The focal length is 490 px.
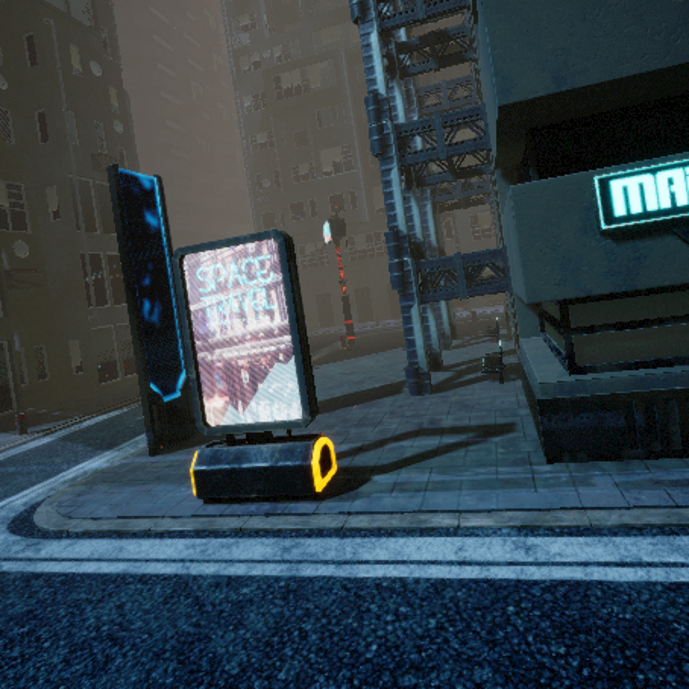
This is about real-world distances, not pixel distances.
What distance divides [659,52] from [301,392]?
5.85 meters

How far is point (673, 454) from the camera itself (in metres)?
5.77

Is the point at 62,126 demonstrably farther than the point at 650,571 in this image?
Yes

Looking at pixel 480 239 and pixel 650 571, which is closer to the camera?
pixel 650 571

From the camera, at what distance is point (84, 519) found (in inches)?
275

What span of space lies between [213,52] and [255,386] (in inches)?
2303

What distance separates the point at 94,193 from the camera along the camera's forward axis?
19.6 m

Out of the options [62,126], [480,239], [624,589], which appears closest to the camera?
[624,589]

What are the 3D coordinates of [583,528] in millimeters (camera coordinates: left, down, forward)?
(-2283, 1720, 4798)

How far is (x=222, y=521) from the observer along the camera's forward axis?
6.20 meters

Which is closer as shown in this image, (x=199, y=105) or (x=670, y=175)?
(x=670, y=175)

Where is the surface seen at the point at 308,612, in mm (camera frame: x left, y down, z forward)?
(282, 2152, 4271)

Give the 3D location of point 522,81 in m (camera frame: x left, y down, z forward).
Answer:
(-2.21, -3.26, 5.59)

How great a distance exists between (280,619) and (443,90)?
15719mm

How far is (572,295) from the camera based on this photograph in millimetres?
5833

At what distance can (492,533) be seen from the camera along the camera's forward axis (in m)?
5.01

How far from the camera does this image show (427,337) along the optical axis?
43.0 feet

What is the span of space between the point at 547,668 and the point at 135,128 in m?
54.4

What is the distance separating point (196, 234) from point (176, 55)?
2112cm

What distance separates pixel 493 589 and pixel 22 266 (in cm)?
1974

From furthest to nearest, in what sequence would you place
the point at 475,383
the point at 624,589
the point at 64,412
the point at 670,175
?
the point at 64,412, the point at 475,383, the point at 670,175, the point at 624,589

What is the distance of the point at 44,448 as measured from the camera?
459 inches

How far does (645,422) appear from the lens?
5.79 metres
